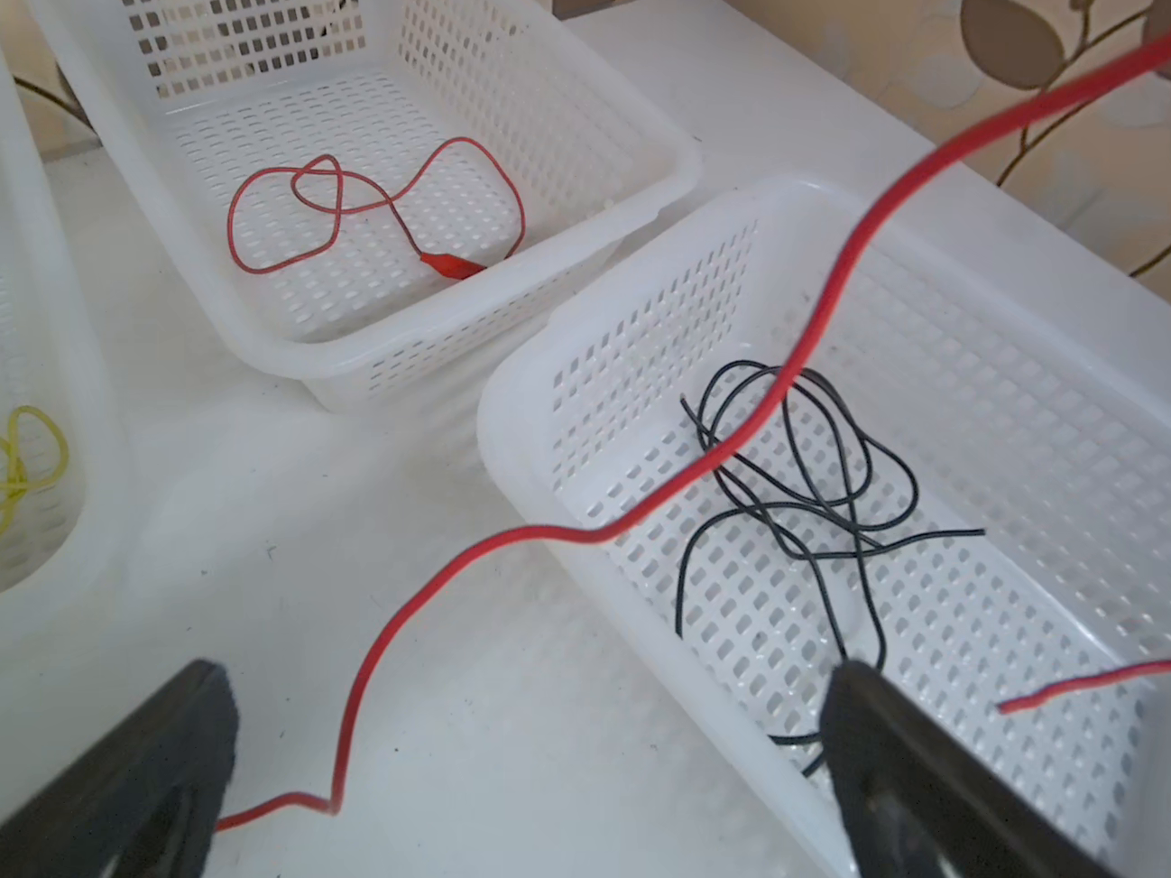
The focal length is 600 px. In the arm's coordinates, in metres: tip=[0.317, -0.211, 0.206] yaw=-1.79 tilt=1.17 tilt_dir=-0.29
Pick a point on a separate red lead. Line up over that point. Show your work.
Separate red lead: pixel (373, 196)
Where the gripper would land: (449, 820)
Offset right in the image: about -0.079 m
Offset up in the image: about 0.327 m
Image right, in the arm's axes = (cos(yaw), sin(yaw)) = (cos(-1.79), sin(-1.79)) = (-0.217, -0.976)
Image up, in the arm's axes = (-sin(yaw), cos(yaw)) = (0.976, -0.217)
Move = offset right * image right + offset up * image up = -0.079 * (-0.217, -0.976) + 0.327 * (0.976, -0.217) = (0.336, 0.006) m
New position = tip + move = (0.317, -0.211) + (0.336, 0.006) = (0.653, -0.205) m
Distance to move = sqrt(0.336^2 + 0.006^2) = 0.336 m
Lined up already (within 0.02 m)? 0.336 >= 0.02, so no
